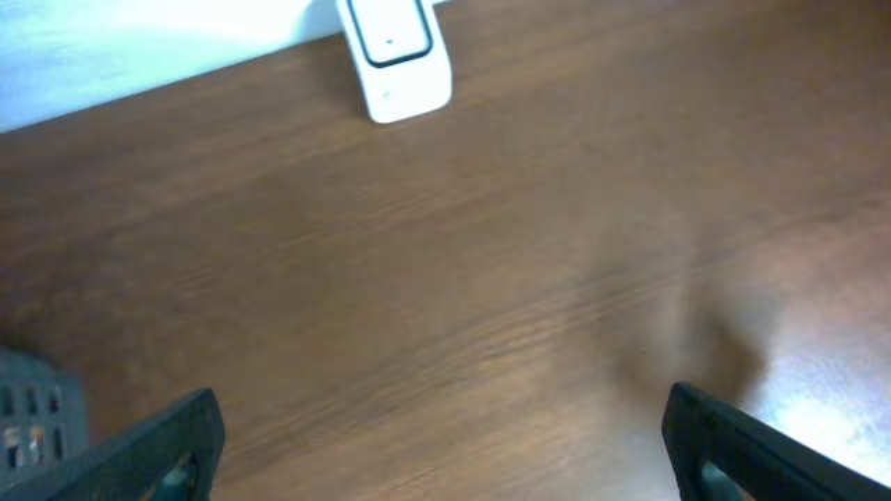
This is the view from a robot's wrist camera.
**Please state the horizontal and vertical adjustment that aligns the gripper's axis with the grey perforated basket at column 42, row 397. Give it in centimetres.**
31.8 cm to the left / 18.5 cm down

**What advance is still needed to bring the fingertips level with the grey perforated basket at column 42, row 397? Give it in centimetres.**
roughly 19.3 cm

